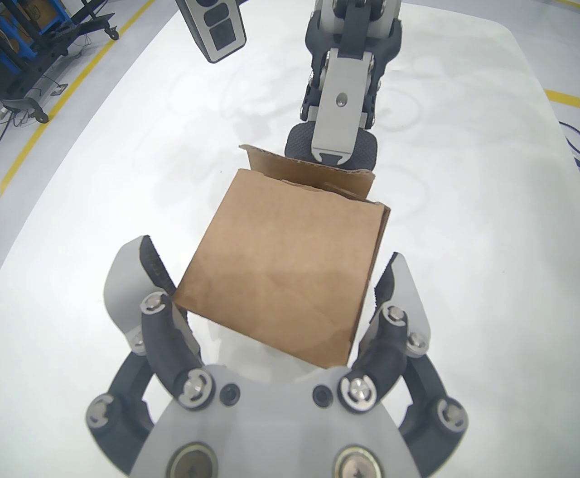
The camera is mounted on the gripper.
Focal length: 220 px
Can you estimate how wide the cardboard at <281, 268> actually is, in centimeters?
I'd say 8.0 cm.

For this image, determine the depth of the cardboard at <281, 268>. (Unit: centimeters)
The depth is 9.7 cm.

